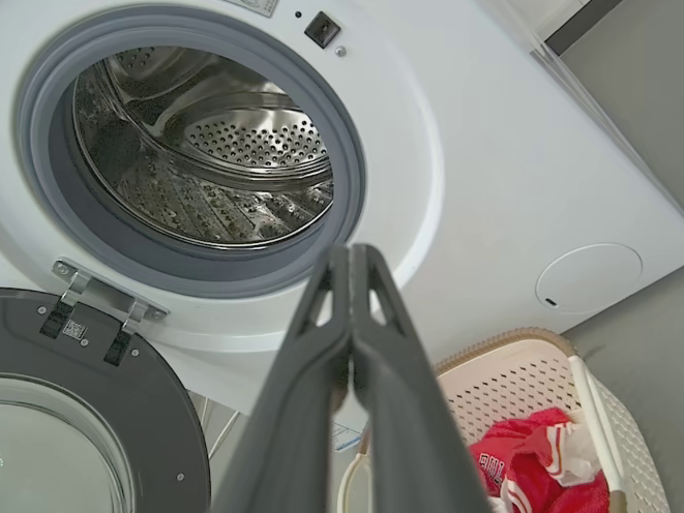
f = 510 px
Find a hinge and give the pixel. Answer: column 135, row 310
